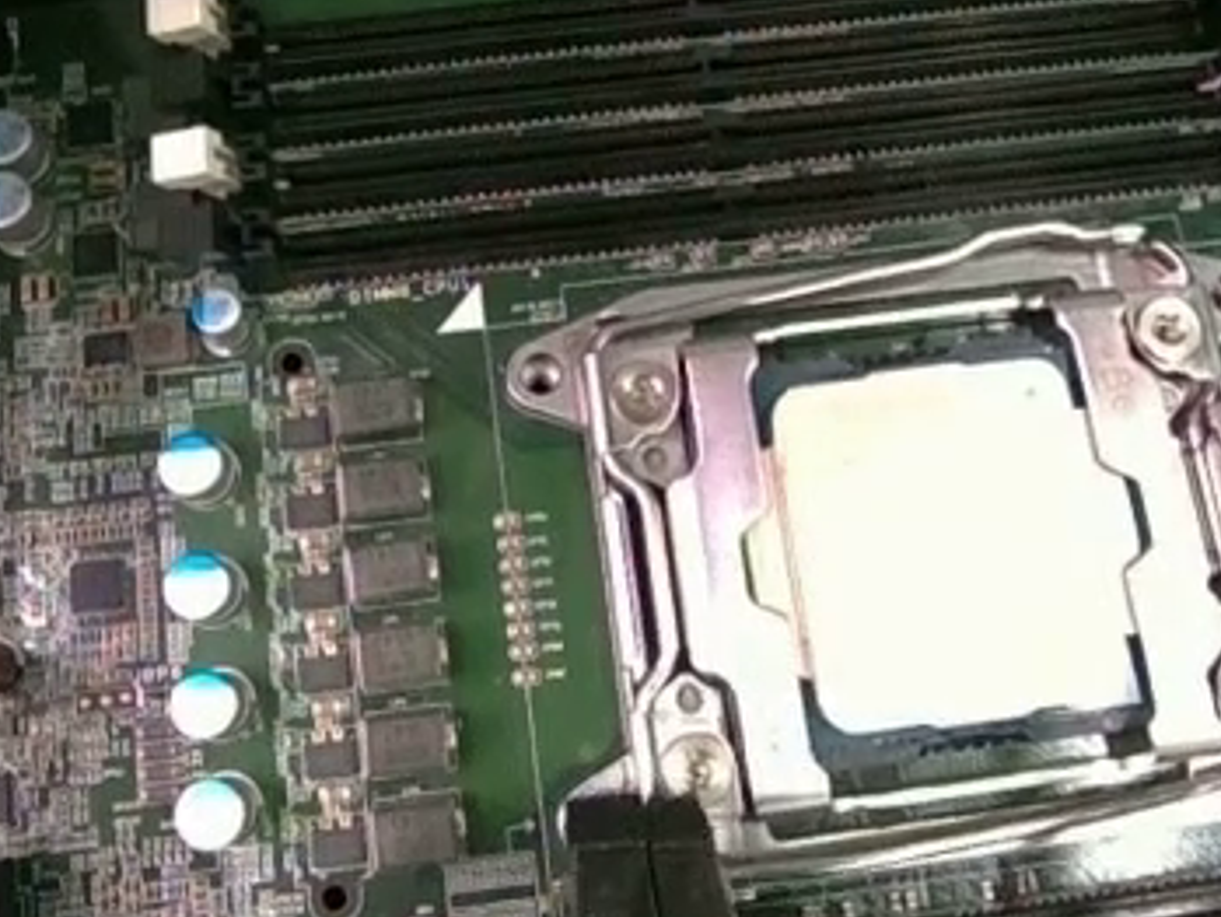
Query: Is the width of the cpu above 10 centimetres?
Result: No
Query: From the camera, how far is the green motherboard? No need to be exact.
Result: 18 centimetres
